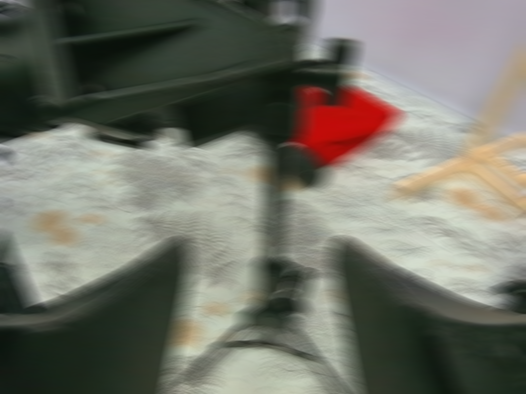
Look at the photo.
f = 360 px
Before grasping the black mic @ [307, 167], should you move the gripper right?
Yes
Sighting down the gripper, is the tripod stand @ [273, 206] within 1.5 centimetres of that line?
No
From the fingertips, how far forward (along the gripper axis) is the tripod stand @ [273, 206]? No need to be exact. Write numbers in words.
Four centimetres
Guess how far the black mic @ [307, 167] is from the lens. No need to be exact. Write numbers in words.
Forty-nine centimetres
